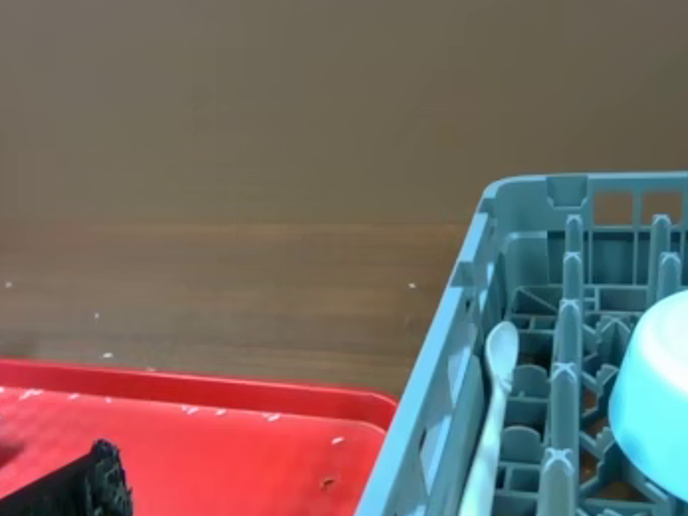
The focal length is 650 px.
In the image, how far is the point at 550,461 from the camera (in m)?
0.220

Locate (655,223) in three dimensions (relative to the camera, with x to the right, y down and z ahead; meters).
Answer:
(0.209, -0.023, 0.407)

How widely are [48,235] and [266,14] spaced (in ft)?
1.248

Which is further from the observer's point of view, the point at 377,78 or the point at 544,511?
the point at 377,78

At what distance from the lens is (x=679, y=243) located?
410 mm

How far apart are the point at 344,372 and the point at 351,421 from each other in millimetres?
57

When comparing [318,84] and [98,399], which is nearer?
[98,399]

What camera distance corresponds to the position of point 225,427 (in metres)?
0.409

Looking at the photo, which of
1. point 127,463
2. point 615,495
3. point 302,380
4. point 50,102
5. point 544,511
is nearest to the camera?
point 544,511

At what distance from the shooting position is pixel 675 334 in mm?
254

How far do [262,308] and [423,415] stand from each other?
321mm

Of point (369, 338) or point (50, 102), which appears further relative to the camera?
point (50, 102)

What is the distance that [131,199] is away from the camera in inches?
30.77

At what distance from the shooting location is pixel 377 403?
0.386 m

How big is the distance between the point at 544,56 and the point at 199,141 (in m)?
0.372

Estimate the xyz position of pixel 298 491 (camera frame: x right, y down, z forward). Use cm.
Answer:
(-2.3, 12.3, 34.8)

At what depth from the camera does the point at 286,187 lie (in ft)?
2.295

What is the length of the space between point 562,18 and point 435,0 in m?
0.112

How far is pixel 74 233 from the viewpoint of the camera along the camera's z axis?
0.792 metres

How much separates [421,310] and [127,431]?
0.218m

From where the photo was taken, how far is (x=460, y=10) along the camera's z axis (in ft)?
1.820

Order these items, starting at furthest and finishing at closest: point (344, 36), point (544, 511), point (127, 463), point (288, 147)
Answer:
point (288, 147) → point (344, 36) → point (127, 463) → point (544, 511)

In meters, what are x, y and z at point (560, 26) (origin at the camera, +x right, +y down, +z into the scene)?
(0.186, -0.199, 0.530)
